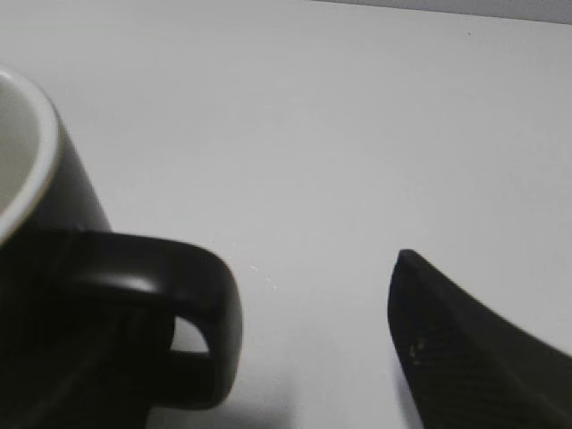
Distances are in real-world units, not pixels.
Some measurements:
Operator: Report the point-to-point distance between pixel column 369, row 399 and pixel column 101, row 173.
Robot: 5.4 inches
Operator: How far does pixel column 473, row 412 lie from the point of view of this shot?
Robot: Estimated at 3.0 inches.
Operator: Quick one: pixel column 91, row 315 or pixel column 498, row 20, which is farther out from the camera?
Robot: The more distant is pixel column 498, row 20.
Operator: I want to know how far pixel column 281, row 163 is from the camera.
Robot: Maybe 8.0 inches.
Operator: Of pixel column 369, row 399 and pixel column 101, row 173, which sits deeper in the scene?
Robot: Pixel column 101, row 173, by depth.
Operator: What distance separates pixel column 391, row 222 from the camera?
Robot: The camera is 7.3 inches from pixel column 391, row 222.
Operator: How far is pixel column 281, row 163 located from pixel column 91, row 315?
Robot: It's about 5.2 inches.
